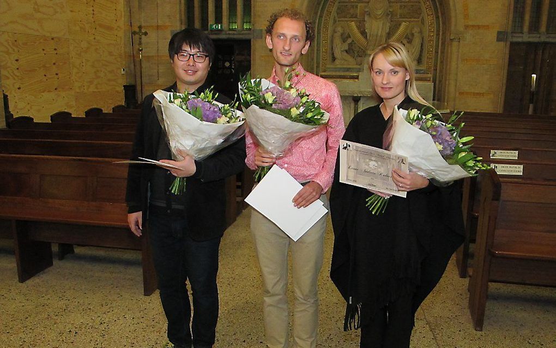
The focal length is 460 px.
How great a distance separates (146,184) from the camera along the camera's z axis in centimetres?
223

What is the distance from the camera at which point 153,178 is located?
7.38 ft

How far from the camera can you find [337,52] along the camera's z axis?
11.0m

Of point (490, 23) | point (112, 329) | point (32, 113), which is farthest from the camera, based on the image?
point (490, 23)

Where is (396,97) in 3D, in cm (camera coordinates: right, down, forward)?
(53, -34, 202)

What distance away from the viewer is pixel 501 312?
3191 millimetres

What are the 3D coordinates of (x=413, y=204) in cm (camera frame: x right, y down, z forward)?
(59, 13, 199)

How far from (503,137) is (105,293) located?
429 centimetres

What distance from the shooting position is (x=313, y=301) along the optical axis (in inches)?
88.8

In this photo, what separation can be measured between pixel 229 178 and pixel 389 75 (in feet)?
9.66

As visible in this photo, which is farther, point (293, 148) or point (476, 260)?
point (476, 260)

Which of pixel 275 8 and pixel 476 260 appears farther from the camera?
pixel 275 8

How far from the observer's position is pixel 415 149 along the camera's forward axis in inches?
69.9

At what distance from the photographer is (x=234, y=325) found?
294 centimetres

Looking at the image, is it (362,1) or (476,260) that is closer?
(476,260)

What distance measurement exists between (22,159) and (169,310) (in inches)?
88.3

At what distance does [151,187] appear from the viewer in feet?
7.38

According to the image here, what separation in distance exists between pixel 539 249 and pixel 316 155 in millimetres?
1764

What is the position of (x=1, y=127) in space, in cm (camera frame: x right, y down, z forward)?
(-382, -64, 631)

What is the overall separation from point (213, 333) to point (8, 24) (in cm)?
676

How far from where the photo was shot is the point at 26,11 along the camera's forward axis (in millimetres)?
7363

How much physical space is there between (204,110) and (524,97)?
396 inches

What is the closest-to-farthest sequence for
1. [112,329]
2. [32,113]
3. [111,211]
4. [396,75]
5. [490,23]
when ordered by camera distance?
[396,75] < [112,329] < [111,211] < [32,113] < [490,23]
